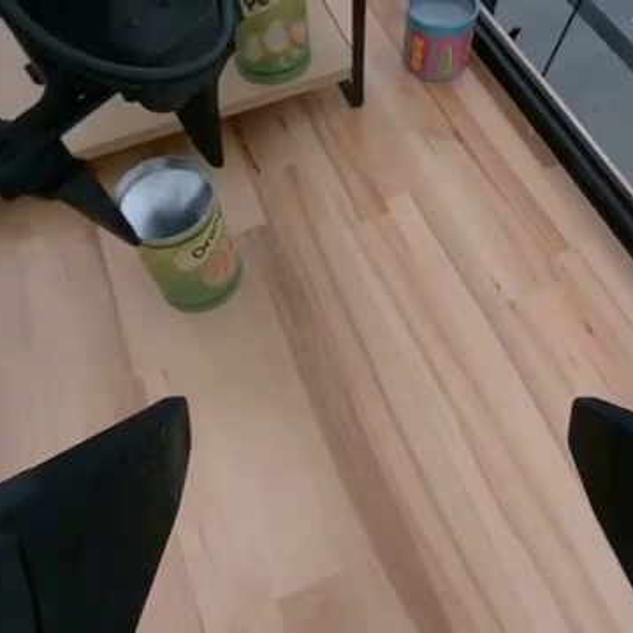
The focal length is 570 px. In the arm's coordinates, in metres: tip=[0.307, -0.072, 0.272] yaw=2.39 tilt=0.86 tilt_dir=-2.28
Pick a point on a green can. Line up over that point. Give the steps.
Green can: at (275, 53)
Spot straight below the gripper: (374, 567)
Offset right in the image ≈ -0.070 m
Offset up in the image ≈ 0.370 m
Image right, in the arm's axes = (cos(yaw), sin(yaw)) = (cos(2.39), sin(2.39)) = (-0.731, 0.683)
Image up, in the arm's axes = (-sin(yaw), cos(yaw)) = (-0.683, -0.731)
Move = offset right × image right + offset up × image up = -0.070 × (-0.731, 0.683) + 0.370 × (-0.683, -0.731) = (-0.202, -0.318) m
New position = tip + move = (0.307, -0.072) + (-0.202, -0.318) = (0.105, -0.390) m
Length of the move = √((-0.202)² + (-0.318)²) = 0.377 m
Lined up already (within 0.02 m)? 0.377 ≥ 0.02, so no
